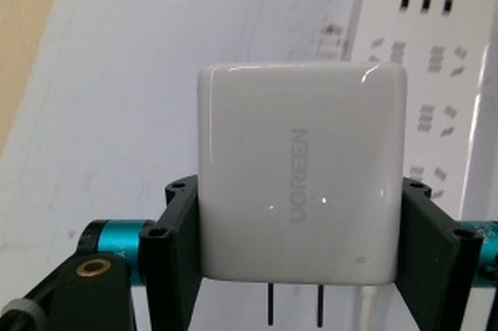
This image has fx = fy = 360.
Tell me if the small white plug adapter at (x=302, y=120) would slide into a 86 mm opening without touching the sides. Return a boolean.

True

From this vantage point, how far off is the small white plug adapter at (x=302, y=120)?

Looks like 8.4 cm.

